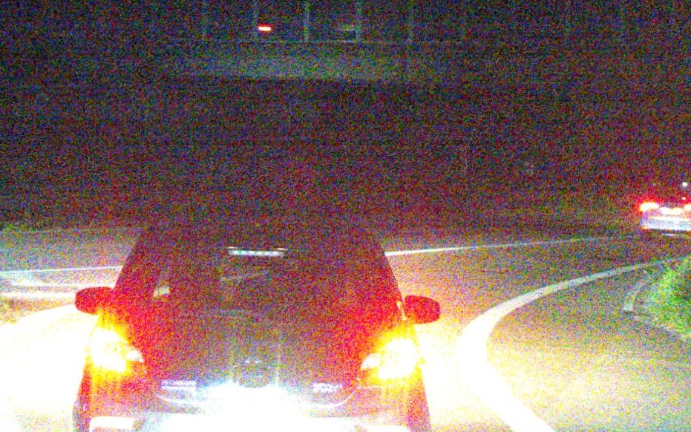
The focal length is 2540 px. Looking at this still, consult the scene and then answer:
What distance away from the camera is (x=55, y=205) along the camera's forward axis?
55809 mm

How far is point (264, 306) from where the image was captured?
1074 cm

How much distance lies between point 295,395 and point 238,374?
25 centimetres

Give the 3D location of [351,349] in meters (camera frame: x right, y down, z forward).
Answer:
(0.02, 0.54, 10.42)

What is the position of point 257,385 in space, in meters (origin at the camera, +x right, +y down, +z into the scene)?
(-0.36, 0.68, 10.31)

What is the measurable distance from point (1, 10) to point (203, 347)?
227 ft

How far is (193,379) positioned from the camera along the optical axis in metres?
10.4

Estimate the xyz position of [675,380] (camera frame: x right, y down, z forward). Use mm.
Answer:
(3116, 1547, 24187)

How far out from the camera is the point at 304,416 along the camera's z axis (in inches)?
406

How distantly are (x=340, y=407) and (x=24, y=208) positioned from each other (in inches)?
1756

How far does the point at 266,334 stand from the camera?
34.1 feet

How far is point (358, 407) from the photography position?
34.1 ft

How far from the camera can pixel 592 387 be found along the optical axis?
22.5 metres

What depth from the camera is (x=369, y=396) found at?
10.4 m

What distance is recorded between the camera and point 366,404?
10350 millimetres
